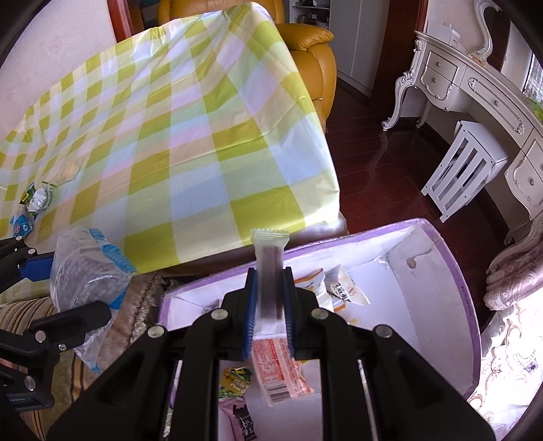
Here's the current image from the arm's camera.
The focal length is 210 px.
The distance between the lens and the checked tablecloth at pixel [190, 135] is 23.8 cm.
The z-distance from the camera to the orange-printed wrapper at pixel [281, 373] is 17.9 cm.
The spot at pixel [260, 193] is at a depth of 18.8 cm.
Between the spot at pixel [382, 154] and the spot at pixel [116, 160], the one that lies farther from the camera is the spot at pixel [382, 154].
